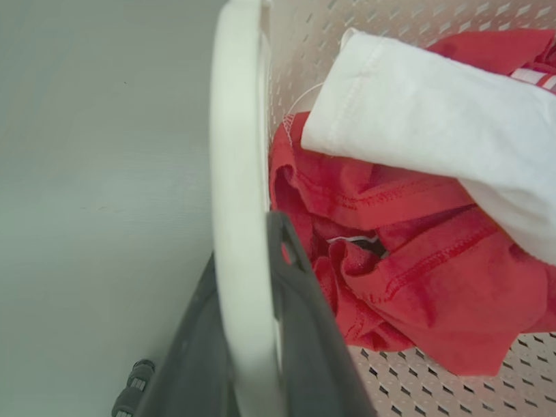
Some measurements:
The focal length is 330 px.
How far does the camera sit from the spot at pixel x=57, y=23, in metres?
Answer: Approximately 0.316 m.
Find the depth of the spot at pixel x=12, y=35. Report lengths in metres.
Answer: Approximately 0.307 m.
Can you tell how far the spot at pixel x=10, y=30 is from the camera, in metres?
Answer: Approximately 0.307 m.
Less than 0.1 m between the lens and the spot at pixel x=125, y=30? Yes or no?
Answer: No.
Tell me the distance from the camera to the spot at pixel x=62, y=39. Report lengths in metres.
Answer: Approximately 0.316 m.
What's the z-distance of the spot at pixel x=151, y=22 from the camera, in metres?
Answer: Approximately 0.335 m.
